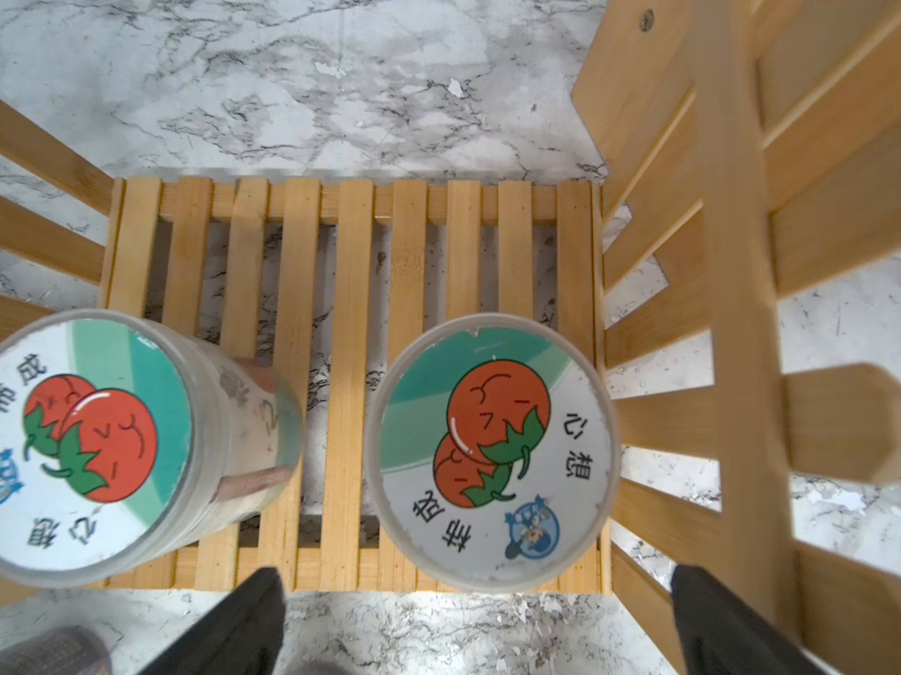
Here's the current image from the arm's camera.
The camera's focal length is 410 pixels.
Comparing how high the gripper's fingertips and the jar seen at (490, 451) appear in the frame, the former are lower.
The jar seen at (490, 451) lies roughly 2 in from the fingertips.
